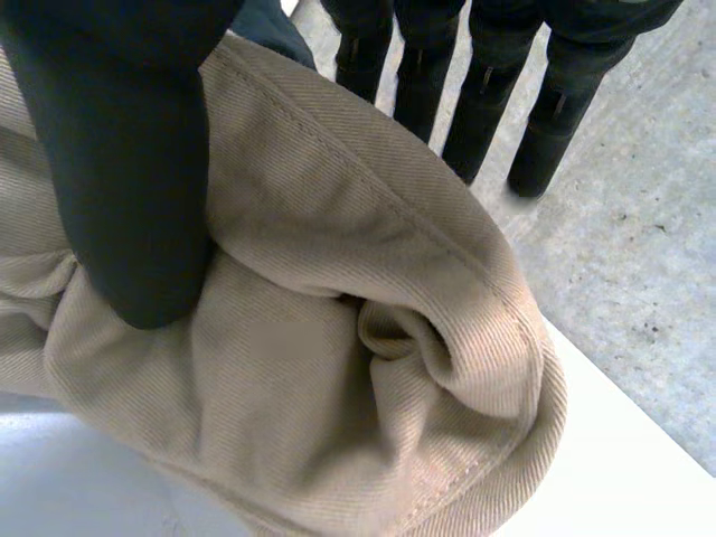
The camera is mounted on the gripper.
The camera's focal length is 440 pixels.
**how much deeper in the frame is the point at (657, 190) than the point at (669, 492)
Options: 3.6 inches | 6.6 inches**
6.6 inches

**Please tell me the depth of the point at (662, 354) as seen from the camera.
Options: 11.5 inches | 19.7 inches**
19.7 inches

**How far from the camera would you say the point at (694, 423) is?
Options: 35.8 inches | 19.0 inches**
19.0 inches

